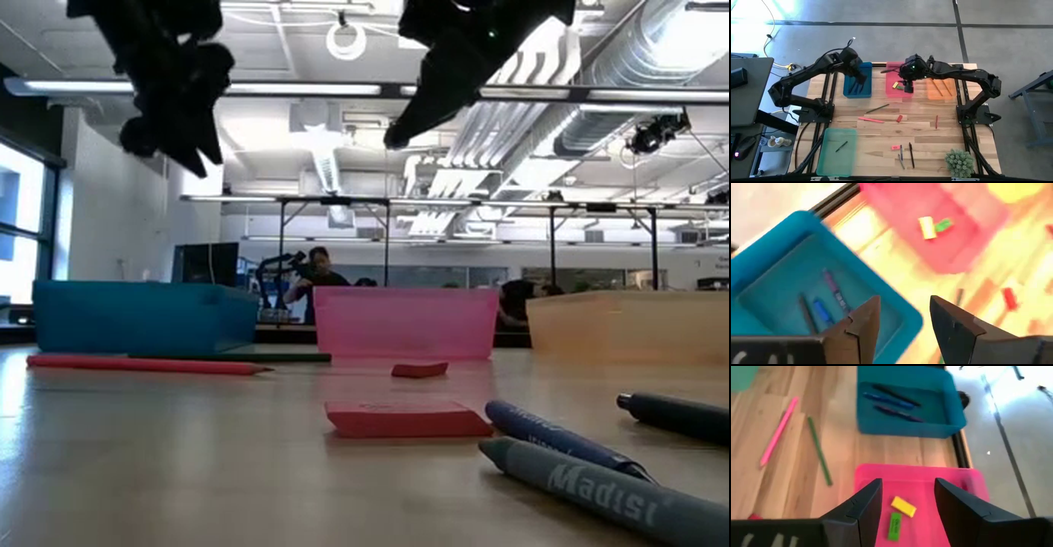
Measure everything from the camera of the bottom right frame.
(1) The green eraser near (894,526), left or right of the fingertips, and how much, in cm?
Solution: 1.2 cm to the left
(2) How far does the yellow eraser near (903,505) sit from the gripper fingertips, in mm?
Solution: 227 mm
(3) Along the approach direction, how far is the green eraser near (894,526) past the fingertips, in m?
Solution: 0.143 m
